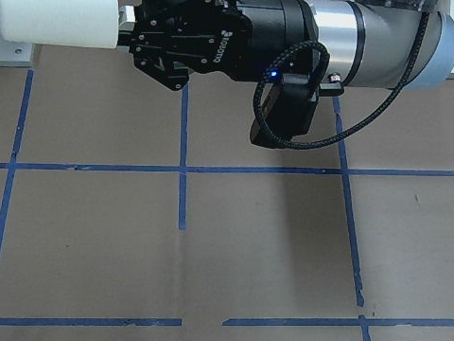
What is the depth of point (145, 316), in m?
0.854
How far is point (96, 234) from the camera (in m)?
0.909
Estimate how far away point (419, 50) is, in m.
0.589
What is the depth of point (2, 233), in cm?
90.5
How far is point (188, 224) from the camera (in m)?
0.922
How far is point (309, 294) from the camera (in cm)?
88.0
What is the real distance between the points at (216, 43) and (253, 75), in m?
0.044
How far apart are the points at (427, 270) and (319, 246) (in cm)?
15.2
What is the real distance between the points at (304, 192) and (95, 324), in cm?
34.7
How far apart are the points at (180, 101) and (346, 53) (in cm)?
49.4
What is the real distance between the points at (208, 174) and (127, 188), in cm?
11.9
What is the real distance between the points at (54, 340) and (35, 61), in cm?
46.9
